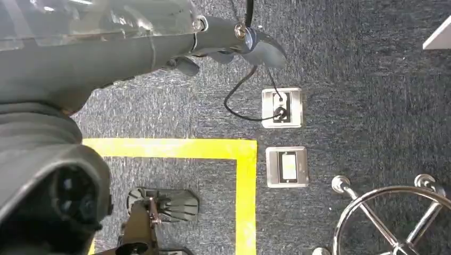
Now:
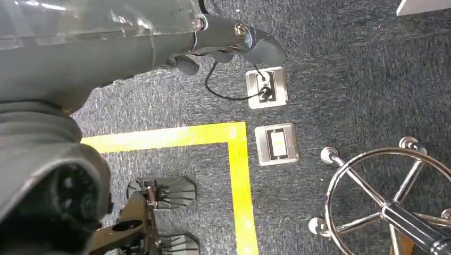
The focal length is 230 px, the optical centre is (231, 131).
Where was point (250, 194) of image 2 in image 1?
[254, 216]
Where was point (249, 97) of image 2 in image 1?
[263, 115]
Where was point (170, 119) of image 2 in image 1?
[179, 130]
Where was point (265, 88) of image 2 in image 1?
[281, 109]
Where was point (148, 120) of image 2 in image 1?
[157, 128]
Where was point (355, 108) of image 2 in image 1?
[371, 138]
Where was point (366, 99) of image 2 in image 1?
[384, 130]
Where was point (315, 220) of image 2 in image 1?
[319, 250]
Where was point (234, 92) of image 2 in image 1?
[248, 108]
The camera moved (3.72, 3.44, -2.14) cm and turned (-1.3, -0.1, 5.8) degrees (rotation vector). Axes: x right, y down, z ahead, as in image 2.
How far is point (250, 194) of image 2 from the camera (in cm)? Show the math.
Same point in image 1: (254, 216)
Lens distortion: small
With the camera's turn undone = (254, 216) rotated by (1.3, 0.1, -5.8) degrees = (262, 207)
Disparity in y = 207 − 194 = 13 px
Pixels from centre = 207 − 131 = 76 px
Depth = (focal length × move down − pixels from centre × move ahead) ÷ disparity = (230 × 3.44 − 76 × (-2.14)) ÷ 13 = (791.2 − (-162.64)) ÷ 13 = 953.84 ÷ 13 = 73.4 cm
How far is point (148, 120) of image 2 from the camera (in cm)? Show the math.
Same point in image 1: (157, 128)
Lens distortion: small
With the camera's turn undone = (157, 128) rotated by (1.3, 0.1, -5.8) degrees = (157, 130)
Disparity in y = 130 − 120 = 10 px
Pixels from centre = 130 − 131 = -1 px
Depth = (focal length × move down − pixels from centre × move ahead) ÷ disparity = (230 × 3.44 − (-1) × (-2.14)) ÷ 10 = (791.2 − 2.14) ÷ 10 = 789.06 ÷ 10 = 78.9 cm
